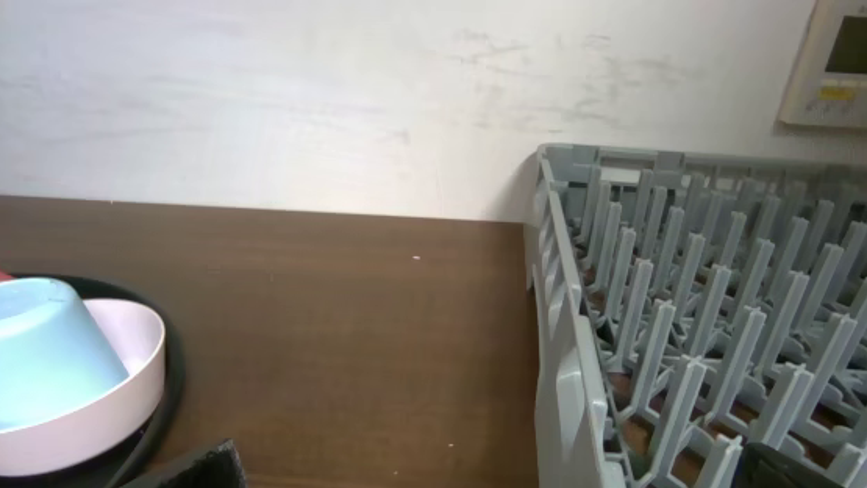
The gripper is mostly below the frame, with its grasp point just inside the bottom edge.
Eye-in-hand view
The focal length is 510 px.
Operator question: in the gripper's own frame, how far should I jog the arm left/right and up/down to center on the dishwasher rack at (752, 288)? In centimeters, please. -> Shift 22 cm to the right and 11 cm down.
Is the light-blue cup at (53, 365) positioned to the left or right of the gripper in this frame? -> Pretty sure it's left.
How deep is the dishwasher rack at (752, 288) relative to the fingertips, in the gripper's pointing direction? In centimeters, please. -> 30 cm from the fingertips.
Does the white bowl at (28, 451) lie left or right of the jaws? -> Confirmed: left.
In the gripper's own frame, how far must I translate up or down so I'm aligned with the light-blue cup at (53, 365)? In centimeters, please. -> The up/down move of the end effector in its own frame that lines it up with the light-blue cup at (53, 365) is 8 cm down.
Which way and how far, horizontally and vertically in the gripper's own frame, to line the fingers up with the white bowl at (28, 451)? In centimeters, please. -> Aligning the claw with the white bowl at (28, 451) in the gripper frame takes 23 cm to the left and 12 cm down.
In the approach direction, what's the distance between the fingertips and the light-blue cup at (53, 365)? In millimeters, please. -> Still 149 mm.
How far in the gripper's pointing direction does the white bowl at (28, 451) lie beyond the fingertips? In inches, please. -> I'd say 5 in.
